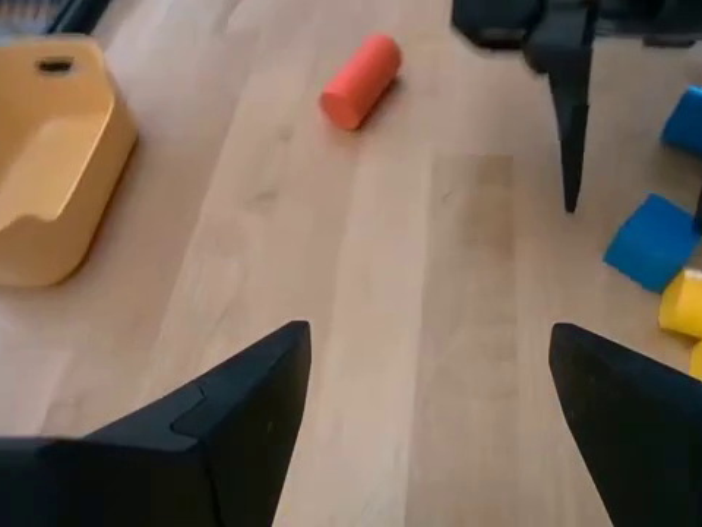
Q1. Of the two, pixel (x=378, y=289) and pixel (x=291, y=59), which one is farther back?
A1. pixel (x=291, y=59)

Q2. Say how far pixel (x=631, y=381) is from pixel (x=345, y=106). Report lengths in centimetres. Roughly is fine.
A2. about 25 cm

Q3. Compare the depth of pixel (x=631, y=381) and pixel (x=170, y=167). Which is farther?
A3. pixel (x=170, y=167)

Q4. Distance of pixel (x=345, y=106) from the lens in centimetres? Roughly is fine.
A4. about 29 cm

Q5. Distance from pixel (x=378, y=289) to pixel (x=683, y=435) in centimetres? Roughly is fine.
A5. about 19 cm

